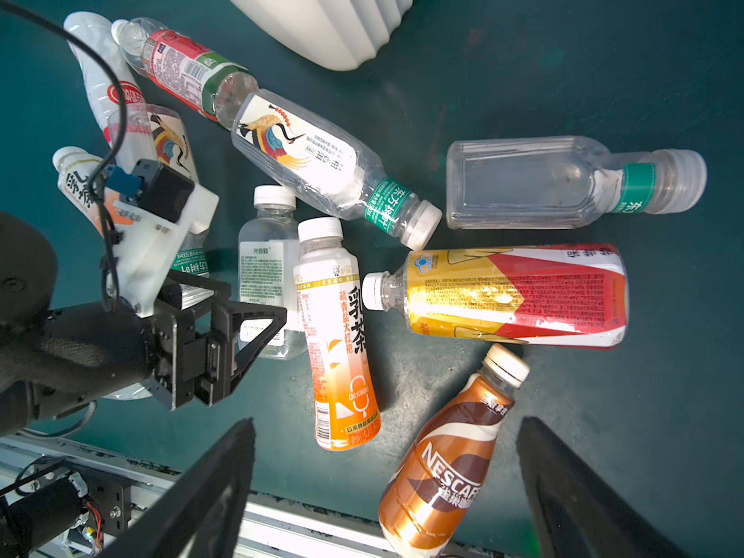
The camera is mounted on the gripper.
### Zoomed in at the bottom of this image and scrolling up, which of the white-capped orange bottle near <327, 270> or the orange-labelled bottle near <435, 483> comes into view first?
the orange-labelled bottle

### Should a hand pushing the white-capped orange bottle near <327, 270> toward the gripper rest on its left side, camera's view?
yes

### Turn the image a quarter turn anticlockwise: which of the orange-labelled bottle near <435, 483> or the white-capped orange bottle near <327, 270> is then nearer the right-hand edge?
the orange-labelled bottle

